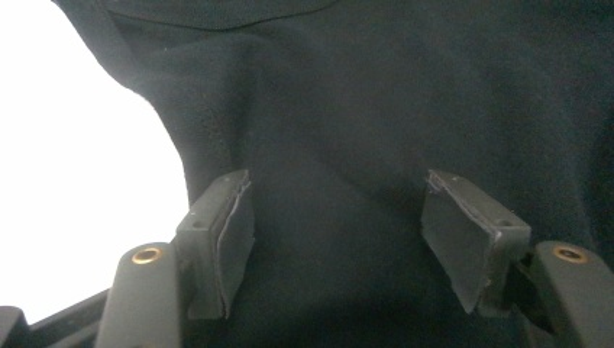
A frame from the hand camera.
**Question:** If I'm looking through this camera, how far away is the spot at x=511, y=142? Round it.
**Answer:** 13cm

**Question:** Is distance camera to the spot at x=595, y=244 smaller than 19cm? (Y/N)
**Answer:** Y

**Question:** Between the spot at x=349, y=273 and the spot at x=71, y=329, what's the distance? Round it.
**Answer:** 7cm

**Question:** What's the camera depth reading for the spot at x=591, y=42? Round it.
**Answer:** 15cm

**Question:** What's the straight distance from the spot at x=511, y=142 over to the spot at x=498, y=81? Round it.
**Answer:** 3cm

**Question:** What distance separates the spot at x=498, y=81 from the camera? Round it.
**Answer:** 14cm

**Question:** Checking: how far is the spot at x=52, y=179 from my camera right now? Round it.
**Answer:** 10cm

**Question:** Say the depth of the spot at x=71, y=329. Round it.
**Answer:** 6cm

